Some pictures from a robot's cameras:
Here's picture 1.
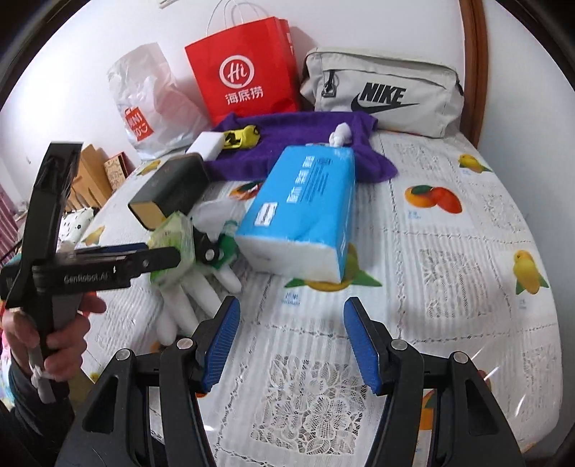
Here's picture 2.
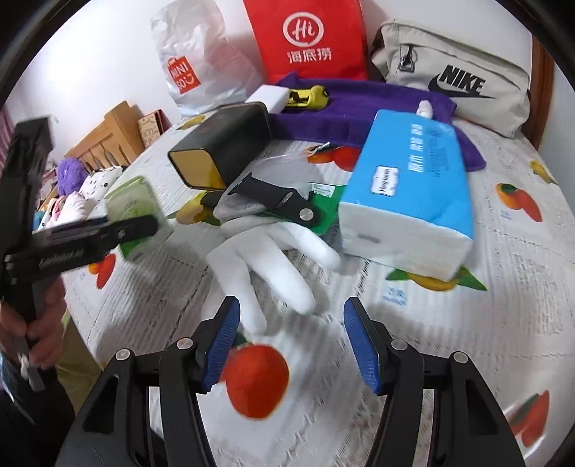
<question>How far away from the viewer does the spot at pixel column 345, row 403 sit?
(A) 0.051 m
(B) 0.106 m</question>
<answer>B</answer>
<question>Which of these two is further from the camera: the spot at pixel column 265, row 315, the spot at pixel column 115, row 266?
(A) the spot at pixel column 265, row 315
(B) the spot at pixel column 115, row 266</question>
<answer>B</answer>
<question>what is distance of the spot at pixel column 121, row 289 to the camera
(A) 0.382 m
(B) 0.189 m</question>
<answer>B</answer>
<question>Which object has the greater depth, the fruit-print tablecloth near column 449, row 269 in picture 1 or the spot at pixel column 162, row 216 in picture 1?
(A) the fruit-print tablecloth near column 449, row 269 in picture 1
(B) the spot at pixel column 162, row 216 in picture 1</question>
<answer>B</answer>
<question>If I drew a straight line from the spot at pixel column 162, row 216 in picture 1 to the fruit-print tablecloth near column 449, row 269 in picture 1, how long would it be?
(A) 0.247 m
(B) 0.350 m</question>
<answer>B</answer>
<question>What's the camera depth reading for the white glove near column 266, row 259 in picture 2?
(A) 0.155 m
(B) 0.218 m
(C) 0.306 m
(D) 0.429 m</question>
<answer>A</answer>
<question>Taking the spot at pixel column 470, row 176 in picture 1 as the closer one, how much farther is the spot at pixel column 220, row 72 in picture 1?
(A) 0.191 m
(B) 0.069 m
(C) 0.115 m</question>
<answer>C</answer>
